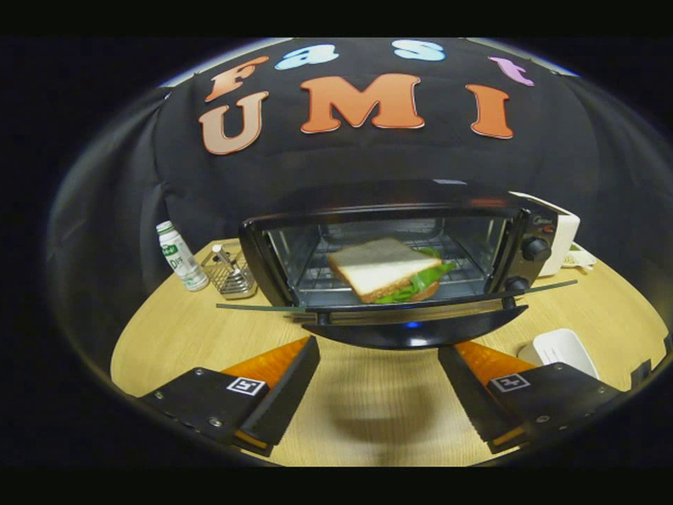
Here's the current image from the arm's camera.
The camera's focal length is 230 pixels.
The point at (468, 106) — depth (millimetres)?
Approximately 444 mm
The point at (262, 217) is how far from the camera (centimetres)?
Approximately 24.9 cm
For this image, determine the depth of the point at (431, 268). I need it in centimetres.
Approximately 24.6 cm
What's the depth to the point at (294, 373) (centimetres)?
Approximately 10.4 cm
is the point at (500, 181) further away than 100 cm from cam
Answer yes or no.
No
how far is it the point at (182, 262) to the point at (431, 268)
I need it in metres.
Approximately 0.499 m
